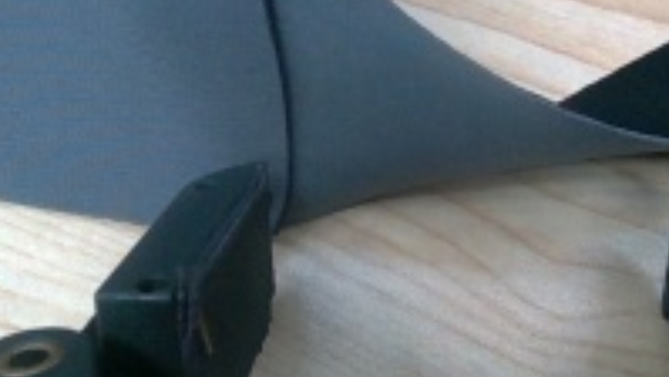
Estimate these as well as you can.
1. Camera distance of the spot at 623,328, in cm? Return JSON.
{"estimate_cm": 10.3}
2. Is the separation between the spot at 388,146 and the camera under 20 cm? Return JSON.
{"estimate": true}
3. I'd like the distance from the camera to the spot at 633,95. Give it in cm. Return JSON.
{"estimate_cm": 11.6}
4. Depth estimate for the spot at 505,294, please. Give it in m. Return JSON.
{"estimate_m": 0.107}
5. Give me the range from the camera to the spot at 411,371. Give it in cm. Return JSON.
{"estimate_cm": 10.3}
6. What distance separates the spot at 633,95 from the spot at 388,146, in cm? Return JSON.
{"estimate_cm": 4.5}
